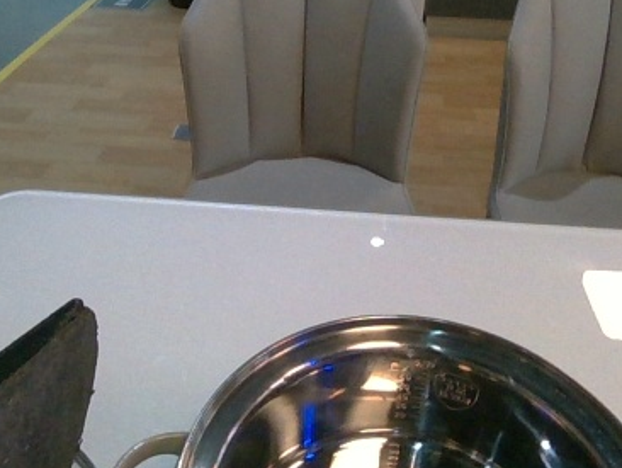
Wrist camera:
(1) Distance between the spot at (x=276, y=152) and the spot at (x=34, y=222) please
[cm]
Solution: 76.5
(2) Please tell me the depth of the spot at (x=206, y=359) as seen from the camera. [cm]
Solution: 60.3
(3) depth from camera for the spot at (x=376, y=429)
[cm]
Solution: 43.6
